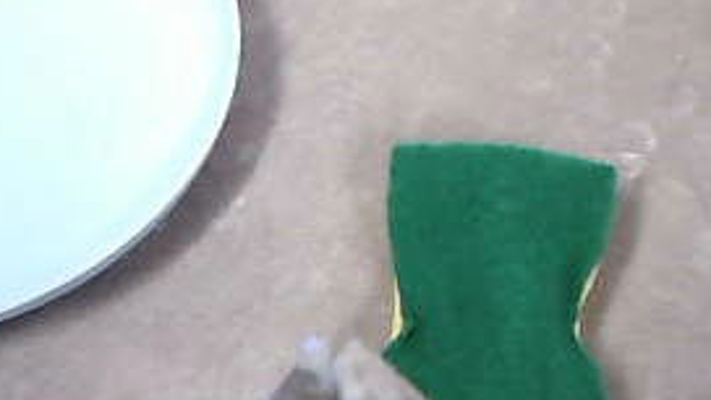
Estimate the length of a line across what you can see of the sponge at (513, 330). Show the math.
Real span ~ 5.0 cm
Opposite edges: (396, 329), (579, 331)
Apparent span = sqrt((579 - 396)**2 + (331 - 329)**2) = 183 px
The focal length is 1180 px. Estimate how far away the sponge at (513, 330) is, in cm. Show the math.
Distance from the camera = focal length * real span / apparent span = 1180 * 5.0 / 183 = 32.2 cm
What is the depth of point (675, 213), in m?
0.372
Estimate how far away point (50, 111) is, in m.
0.397
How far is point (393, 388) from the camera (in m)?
0.120
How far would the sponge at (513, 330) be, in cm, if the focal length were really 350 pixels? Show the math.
Distance from the camera = focal length * real span / apparent span = 350 * 5.0 / 183 = 9.6 cm
